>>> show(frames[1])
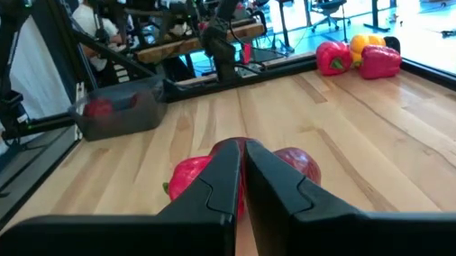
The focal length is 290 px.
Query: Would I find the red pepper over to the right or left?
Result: right
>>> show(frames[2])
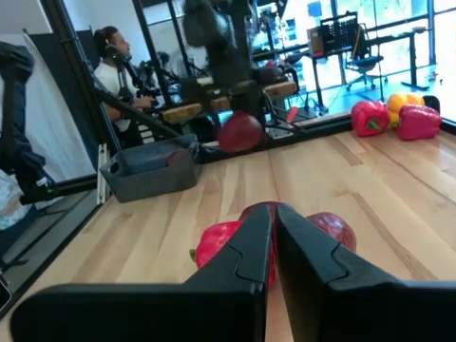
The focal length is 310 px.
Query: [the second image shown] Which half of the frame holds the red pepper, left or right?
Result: right
